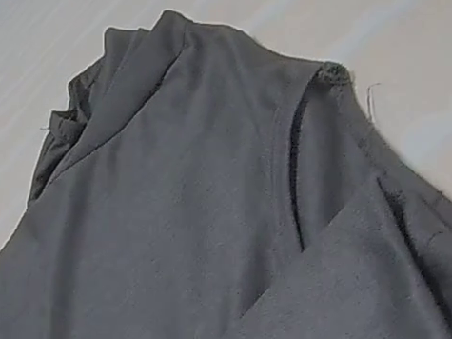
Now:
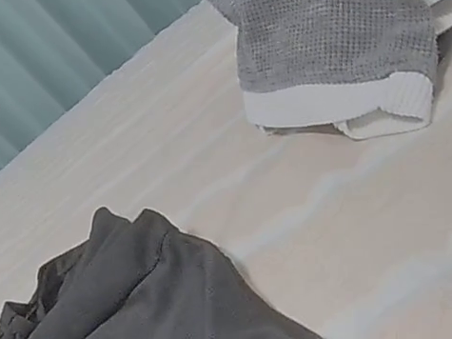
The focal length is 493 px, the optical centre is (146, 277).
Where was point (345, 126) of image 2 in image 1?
out of view
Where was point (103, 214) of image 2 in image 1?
[113, 32]
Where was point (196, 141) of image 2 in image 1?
out of view
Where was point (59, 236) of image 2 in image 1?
[71, 62]
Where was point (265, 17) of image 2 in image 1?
out of view
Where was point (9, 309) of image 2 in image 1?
[56, 116]
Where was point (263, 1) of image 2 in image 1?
out of view
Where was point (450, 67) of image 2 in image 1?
out of view
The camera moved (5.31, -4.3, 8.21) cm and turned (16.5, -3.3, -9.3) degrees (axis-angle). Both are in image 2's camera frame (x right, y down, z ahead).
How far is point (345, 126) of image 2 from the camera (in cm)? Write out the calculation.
In image 1: out of view, so can't triangulate
Depth ≈ 23.0 cm
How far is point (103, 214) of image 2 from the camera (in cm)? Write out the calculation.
In image 1: (113, 32)
Lens distortion: too large to triangulate
Depth ≈ 35.2 cm
